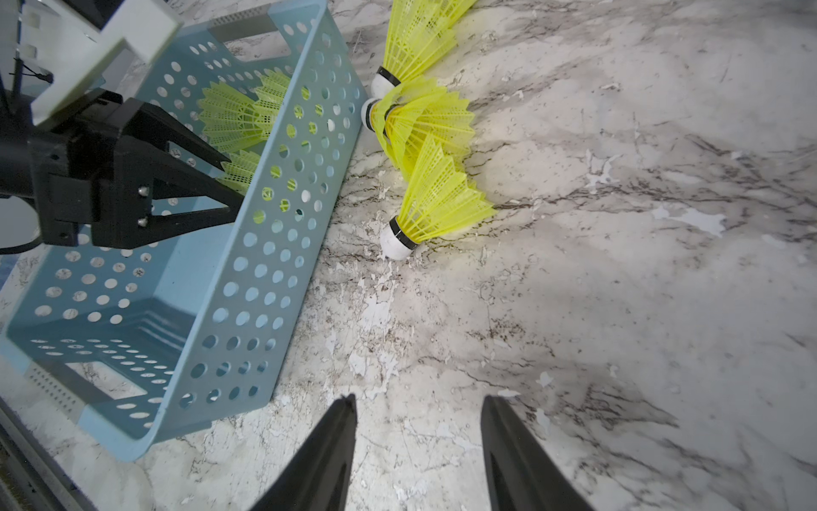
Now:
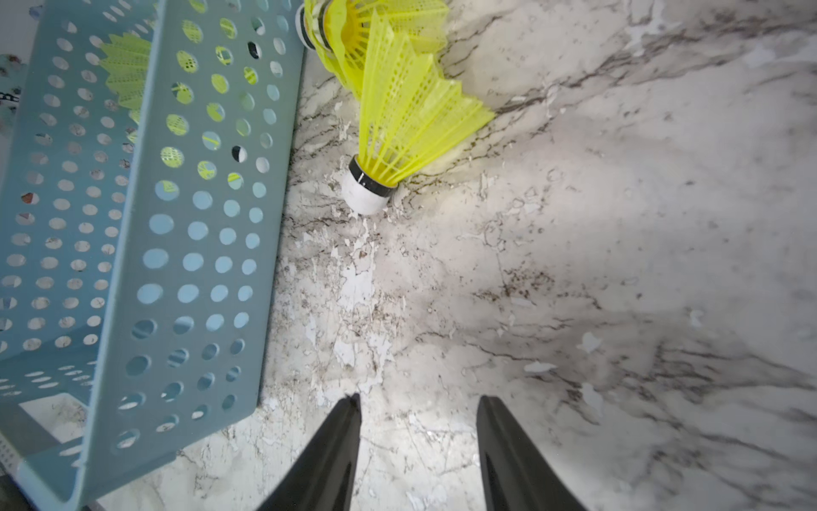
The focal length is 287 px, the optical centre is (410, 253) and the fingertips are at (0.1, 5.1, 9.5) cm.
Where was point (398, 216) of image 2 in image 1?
[417, 265]
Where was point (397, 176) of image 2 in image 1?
[423, 237]
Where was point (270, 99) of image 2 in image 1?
[333, 159]
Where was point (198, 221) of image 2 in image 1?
[270, 241]
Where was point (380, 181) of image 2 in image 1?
[411, 238]
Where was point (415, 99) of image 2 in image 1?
[450, 195]
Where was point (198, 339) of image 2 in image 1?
[248, 331]
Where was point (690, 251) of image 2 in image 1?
[613, 325]
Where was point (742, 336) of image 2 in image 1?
[639, 387]
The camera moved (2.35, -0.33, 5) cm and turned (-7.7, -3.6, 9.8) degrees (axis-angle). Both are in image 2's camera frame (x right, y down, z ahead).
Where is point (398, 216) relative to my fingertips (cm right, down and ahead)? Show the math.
In image 1: (417, 265)
Lens distortion: small
With the camera's turn undone = (417, 265) rotated by (7.7, 3.6, -9.8) degrees = (434, 224)
Shift in x = 434 − 398 = 36 px
Pixels from centre = 434 − 410 = 24 px
Depth = (focal length × move right − pixels from centre × move ahead) ÷ shift = (287 × 2.35 − 24 × 5) ÷ 36 = (674.45 − 120) ÷ 36 = 554.45 ÷ 36 = 15.4 cm
Right of the camera = (x − centre x) × depth ÷ focal length = (398 − 410) × 15.4 ÷ 287 = -0.6 cm
Down from the camera = (y − centre y) × depth ÷ focal length = (216 − 253) × 15.4 ÷ 287 = -2.0 cm
Offset = (right, down, depth) − fingertips = (-0.6, -2.0, 15.4) − (0.1, 5.1, 9.5) = (-0.7, -7.1, 5.9) cm
Would closing now pinch that exact spot? no
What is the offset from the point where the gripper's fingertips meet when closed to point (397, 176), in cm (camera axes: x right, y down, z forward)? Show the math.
In image 1: (423, 237)
Lens distortion: small
With the camera's turn undone = (423, 237) rotated by (7.7, 3.6, -9.8) degrees = (435, 194)
Shift in x = 435 − 397 = 38 px
Pixels from centre = 435 − 410 = 25 px
Depth = (focal length × move right − pixels from centre × move ahead) ÷ shift = (287 × 2.35 − 25 × 5) ÷ 38 = (674.45 − 125) ÷ 38 = 549.45 ÷ 38 = 14.5 cm
Right of the camera ≈ -0.7 cm
Down from the camera ≈ -3.6 cm
Offset = (right, down, depth) − fingertips = (-0.7, -3.6, 14.5) − (0.1, 5.1, 9.5) = (-0.8, -8.7, 5.0) cm
Would closing now pinch that exact spot? no
